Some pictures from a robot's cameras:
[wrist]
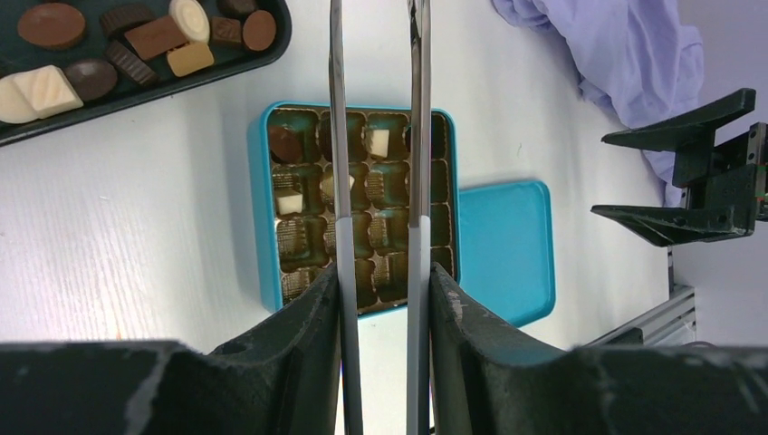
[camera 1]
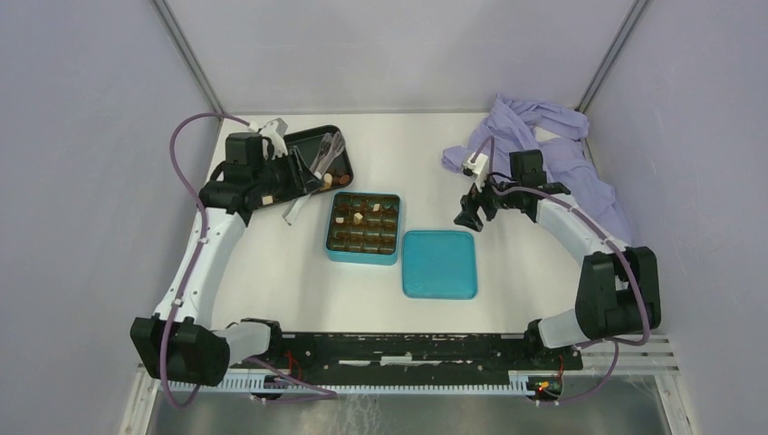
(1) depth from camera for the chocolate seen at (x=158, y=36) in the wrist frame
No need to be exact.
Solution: about 0.29 meters
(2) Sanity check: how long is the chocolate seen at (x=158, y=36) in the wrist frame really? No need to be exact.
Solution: about 0.03 meters
